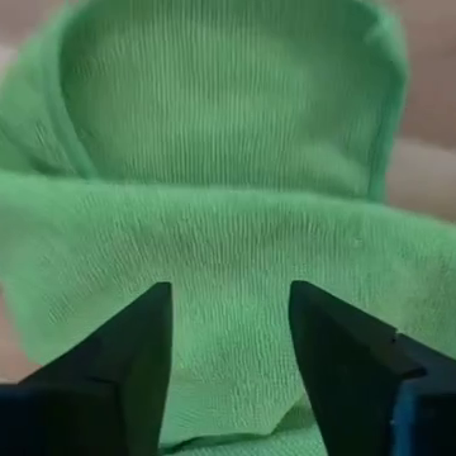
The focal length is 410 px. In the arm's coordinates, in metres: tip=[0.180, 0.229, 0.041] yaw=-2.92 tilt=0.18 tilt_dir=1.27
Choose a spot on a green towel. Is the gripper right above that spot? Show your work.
Green towel: pixel (169, 153)
Where the gripper would land: (238, 238)
Gap right in the picture ≈ -0.023 m
Gap up in the picture ≈ 0.024 m
Picture right, in the arm's axes = (cos(yaw), sin(yaw)) = (cos(-2.92), sin(-2.92)) = (-0.976, -0.220)
Picture up, in the arm's axes = (-sin(yaw), cos(yaw)) = (0.220, -0.976)
Move = gap right · picture right + gap up · picture up = -0.023 · (-0.976, -0.220) + 0.024 · (0.220, -0.976) = (0.028, -0.018) m
New position = tip + move = (0.180, 0.229) + (0.028, -0.018) = (0.208, 0.211) m
Distance to move = √(0.028² + (-0.018)²) = 0.033 m
Lined up (within 0.02 m)? 0.033 ≥ 0.02, so no
